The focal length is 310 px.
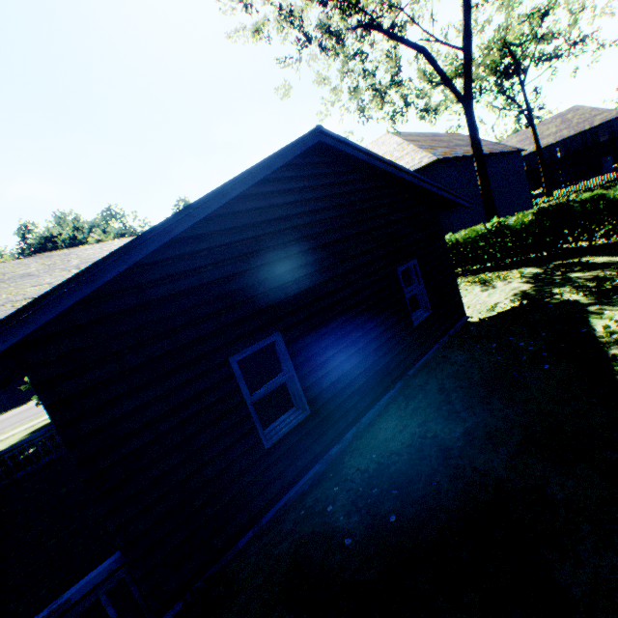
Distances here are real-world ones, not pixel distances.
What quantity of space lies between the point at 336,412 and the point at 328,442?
557 millimetres

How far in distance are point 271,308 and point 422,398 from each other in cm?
351

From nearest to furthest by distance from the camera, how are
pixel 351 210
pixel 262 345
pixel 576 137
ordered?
pixel 262 345 < pixel 351 210 < pixel 576 137

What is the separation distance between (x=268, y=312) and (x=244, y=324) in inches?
19.9

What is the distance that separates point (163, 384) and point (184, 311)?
101 cm

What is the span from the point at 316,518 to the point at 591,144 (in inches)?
2546

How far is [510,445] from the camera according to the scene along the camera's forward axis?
13.2 feet

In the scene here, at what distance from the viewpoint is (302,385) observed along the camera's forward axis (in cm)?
553

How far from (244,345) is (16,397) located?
51534 mm

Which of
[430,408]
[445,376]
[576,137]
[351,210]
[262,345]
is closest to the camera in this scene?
[262,345]

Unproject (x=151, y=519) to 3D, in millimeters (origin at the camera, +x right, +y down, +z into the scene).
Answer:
(-1946, 2589, 3809)

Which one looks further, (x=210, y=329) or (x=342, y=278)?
(x=342, y=278)

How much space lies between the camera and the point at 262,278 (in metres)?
5.21

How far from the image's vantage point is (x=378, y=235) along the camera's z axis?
24.6 ft

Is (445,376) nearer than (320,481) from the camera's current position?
No

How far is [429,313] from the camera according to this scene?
28.3 ft

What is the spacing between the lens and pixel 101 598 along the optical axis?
11.4 feet

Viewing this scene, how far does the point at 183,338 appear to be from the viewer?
4.29 m

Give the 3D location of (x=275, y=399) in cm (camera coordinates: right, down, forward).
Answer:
(-99, 267, 914)

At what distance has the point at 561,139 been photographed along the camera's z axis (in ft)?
156

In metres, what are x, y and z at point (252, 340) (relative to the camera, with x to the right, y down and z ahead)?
(-0.91, 0.51, 4.97)

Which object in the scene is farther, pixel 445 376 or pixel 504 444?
pixel 445 376

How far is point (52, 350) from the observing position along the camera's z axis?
3377 millimetres
